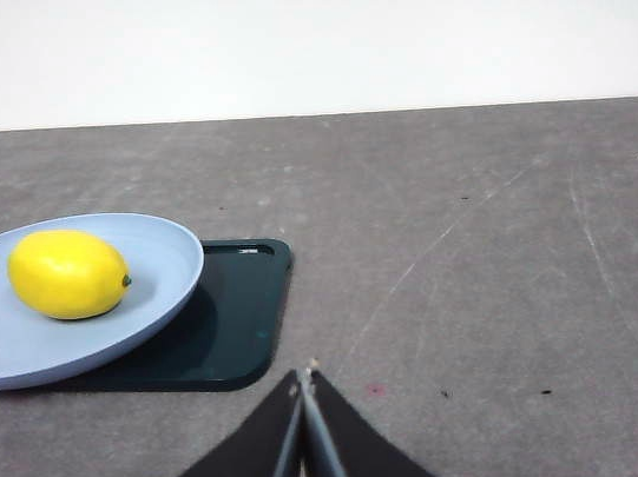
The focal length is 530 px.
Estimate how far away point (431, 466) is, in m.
0.248
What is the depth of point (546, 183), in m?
0.491
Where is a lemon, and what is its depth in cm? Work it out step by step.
Position in the image: (66, 273)
Edges: (68, 230), (68, 318)
Apparent size = 318 - 230 = 88 px
Actual size: about 5.7 cm
Distance from the camera = focal length * actual size / apparent size = 530 * 5.7 / 88 = 34.3 cm
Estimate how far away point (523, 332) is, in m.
0.321
